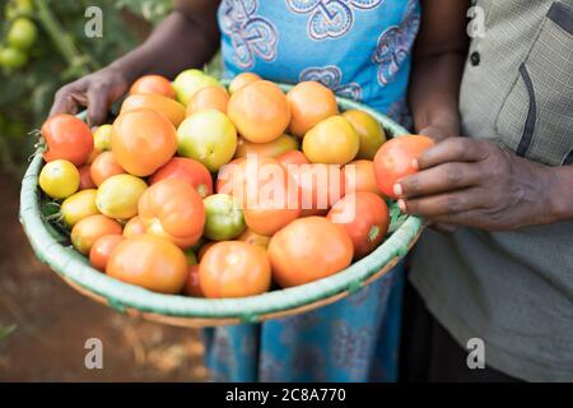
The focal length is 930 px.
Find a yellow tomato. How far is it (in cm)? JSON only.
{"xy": [266, 147], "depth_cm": 96.0}
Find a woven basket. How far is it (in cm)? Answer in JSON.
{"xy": [204, 307], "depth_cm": 78.3}
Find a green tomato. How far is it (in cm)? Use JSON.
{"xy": [208, 139], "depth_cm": 92.5}
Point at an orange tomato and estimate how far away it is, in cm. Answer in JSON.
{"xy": [308, 251], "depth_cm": 83.3}
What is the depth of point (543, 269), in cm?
100.9
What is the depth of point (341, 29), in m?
0.99
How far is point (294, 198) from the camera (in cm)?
89.2
